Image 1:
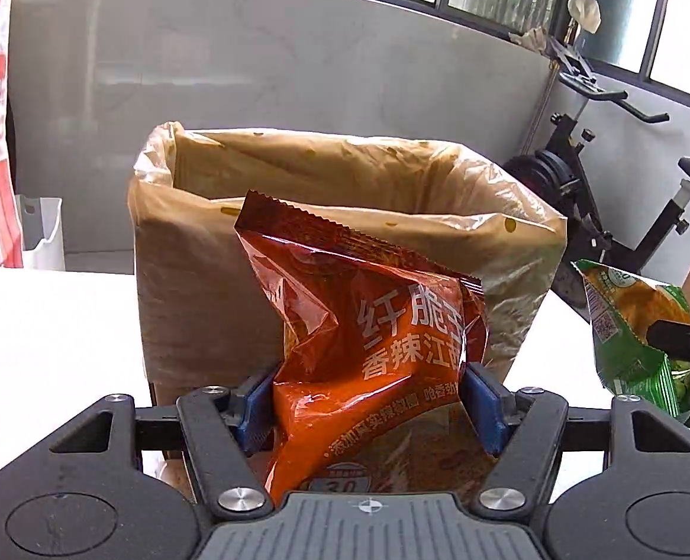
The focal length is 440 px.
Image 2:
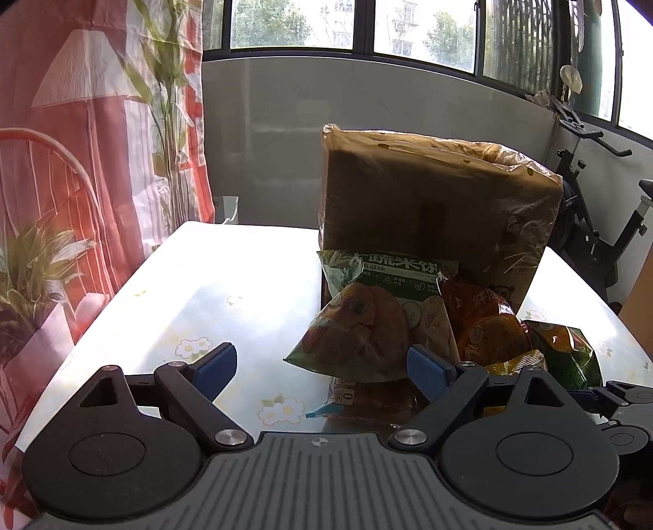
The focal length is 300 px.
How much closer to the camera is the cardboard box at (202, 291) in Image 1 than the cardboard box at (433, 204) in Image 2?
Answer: 2.4 in
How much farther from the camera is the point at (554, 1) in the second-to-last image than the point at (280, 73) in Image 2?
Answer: 20.6 in
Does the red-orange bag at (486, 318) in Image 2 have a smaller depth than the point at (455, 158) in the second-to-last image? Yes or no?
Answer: yes
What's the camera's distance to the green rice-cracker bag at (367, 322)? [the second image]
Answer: 9.1 in
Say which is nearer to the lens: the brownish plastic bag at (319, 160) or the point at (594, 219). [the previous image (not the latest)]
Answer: the brownish plastic bag at (319, 160)
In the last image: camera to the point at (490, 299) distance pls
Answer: 11.7 in
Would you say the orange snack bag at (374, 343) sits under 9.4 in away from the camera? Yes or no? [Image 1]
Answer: yes
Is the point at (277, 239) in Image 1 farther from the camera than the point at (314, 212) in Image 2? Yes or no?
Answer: no
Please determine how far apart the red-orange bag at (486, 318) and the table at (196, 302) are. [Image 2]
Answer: 14.9 in
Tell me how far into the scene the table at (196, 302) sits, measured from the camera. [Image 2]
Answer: 16.5 in
